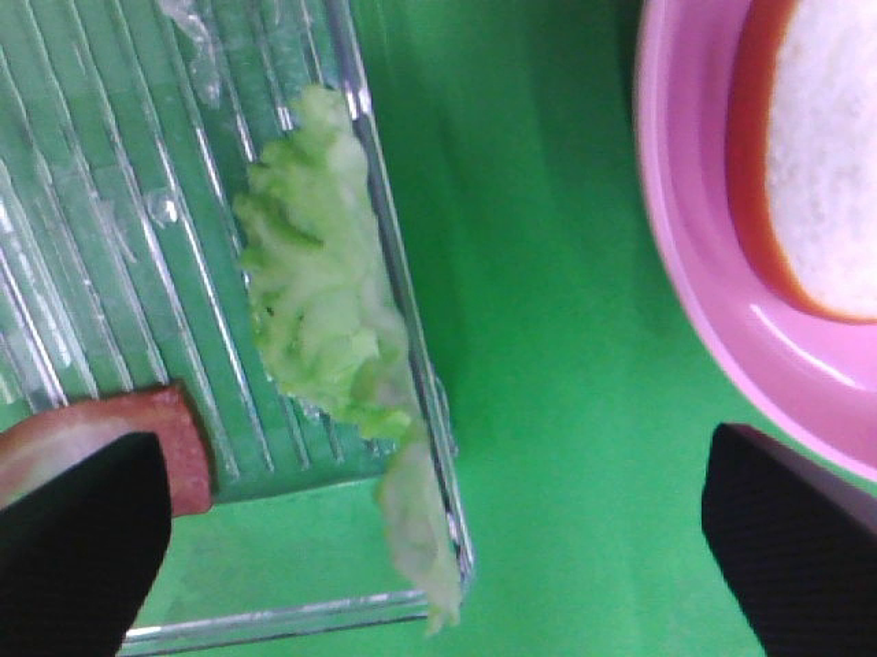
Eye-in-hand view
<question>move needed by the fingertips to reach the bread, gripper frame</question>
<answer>right 8.0 cm / up 5.8 cm / forward 5.0 cm</answer>
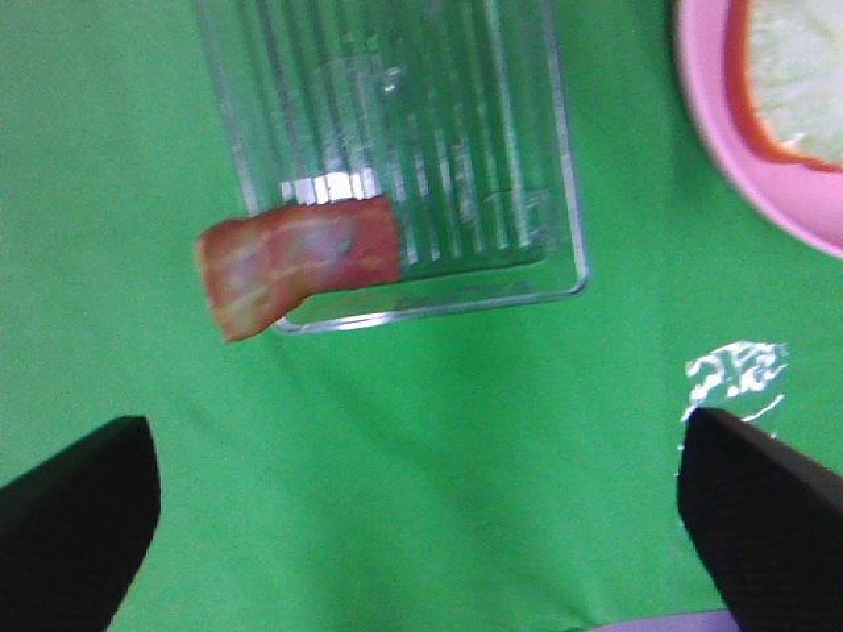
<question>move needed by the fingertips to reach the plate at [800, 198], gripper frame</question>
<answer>right 17.0 cm / up 0.7 cm / forward 17.9 cm</answer>
